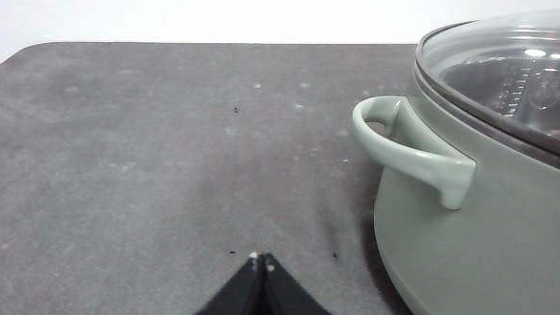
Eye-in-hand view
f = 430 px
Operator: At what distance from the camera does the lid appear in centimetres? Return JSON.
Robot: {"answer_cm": 29.4}
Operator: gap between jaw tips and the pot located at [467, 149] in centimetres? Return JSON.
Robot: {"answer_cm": 11.3}
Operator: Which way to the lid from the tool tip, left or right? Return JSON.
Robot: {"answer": "right"}
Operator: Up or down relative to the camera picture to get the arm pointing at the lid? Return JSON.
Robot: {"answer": "up"}
